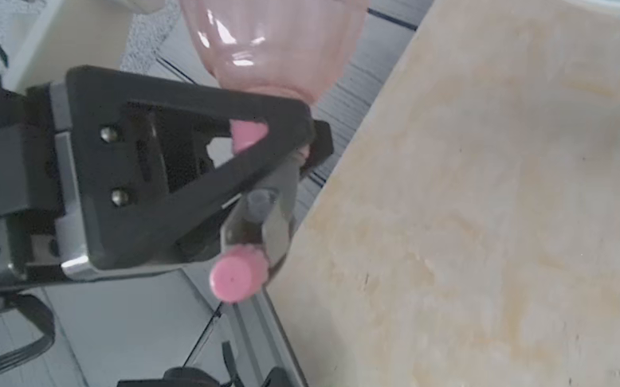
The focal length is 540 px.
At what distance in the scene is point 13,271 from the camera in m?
0.20

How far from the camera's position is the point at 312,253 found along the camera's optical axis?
1.993 ft

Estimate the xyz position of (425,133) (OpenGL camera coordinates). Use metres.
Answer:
(0.112, 0.053, -0.510)

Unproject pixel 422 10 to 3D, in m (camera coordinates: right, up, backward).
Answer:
(0.141, 0.216, -0.657)

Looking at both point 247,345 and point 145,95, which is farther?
point 247,345

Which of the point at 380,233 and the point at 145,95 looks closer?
the point at 145,95

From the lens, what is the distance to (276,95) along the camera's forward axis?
0.716ft

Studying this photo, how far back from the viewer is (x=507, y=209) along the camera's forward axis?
1.251 feet

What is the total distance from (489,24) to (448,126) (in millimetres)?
106

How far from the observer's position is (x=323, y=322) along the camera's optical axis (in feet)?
1.76

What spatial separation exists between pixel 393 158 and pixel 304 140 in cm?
33.9

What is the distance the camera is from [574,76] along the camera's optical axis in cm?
36.8

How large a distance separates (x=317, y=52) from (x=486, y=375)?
0.24 m

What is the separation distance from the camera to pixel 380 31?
663mm

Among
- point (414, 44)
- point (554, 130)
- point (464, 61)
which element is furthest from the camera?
point (414, 44)

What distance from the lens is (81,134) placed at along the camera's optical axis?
0.21 meters

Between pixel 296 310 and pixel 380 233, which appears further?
pixel 296 310

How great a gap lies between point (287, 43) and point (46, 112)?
81mm

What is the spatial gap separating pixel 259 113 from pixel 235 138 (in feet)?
0.05

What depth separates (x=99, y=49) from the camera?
0.815 feet

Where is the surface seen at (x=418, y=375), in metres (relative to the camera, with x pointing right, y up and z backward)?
(0.082, -0.124, -0.400)

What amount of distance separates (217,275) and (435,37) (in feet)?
1.49

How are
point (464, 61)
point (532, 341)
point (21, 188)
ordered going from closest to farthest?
point (21, 188) → point (532, 341) → point (464, 61)
